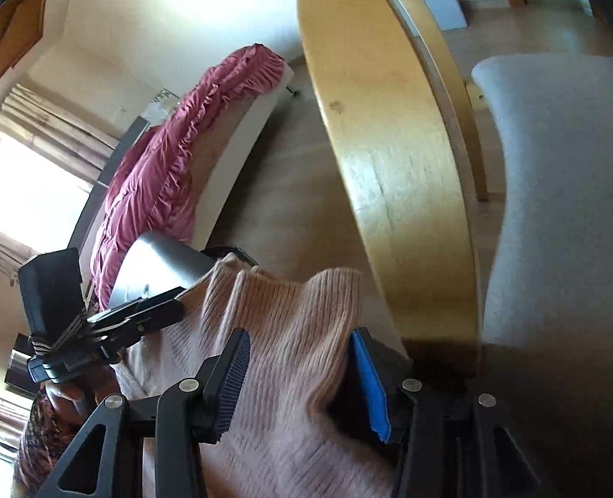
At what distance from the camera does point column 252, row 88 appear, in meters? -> 1.204 meters
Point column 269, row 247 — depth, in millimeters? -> 1027 millimeters
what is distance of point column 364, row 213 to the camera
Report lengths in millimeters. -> 65 millimeters
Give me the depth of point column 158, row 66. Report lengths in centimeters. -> 210.0 centimeters
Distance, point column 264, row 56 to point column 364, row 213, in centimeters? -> 166.2 centimeters
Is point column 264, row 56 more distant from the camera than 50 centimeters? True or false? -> true
